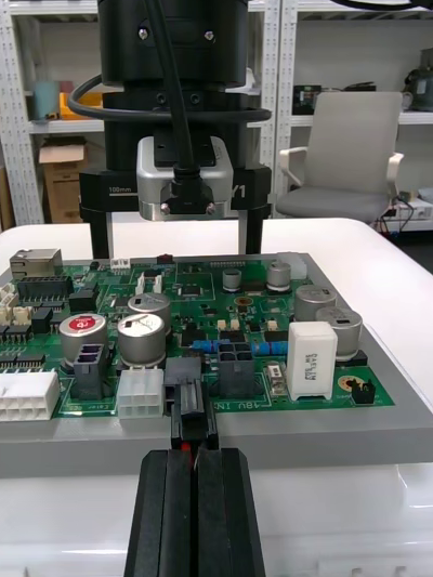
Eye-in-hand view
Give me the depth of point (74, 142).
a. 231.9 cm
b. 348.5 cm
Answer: a. 231.9 cm
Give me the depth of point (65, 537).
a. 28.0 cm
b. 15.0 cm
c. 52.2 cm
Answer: b. 15.0 cm
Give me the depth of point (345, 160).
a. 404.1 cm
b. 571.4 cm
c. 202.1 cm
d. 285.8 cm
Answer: c. 202.1 cm
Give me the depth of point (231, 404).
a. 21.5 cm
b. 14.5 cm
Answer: b. 14.5 cm
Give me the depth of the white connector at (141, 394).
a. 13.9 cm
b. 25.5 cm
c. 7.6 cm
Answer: a. 13.9 cm
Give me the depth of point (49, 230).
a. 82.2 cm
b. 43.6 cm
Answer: a. 82.2 cm
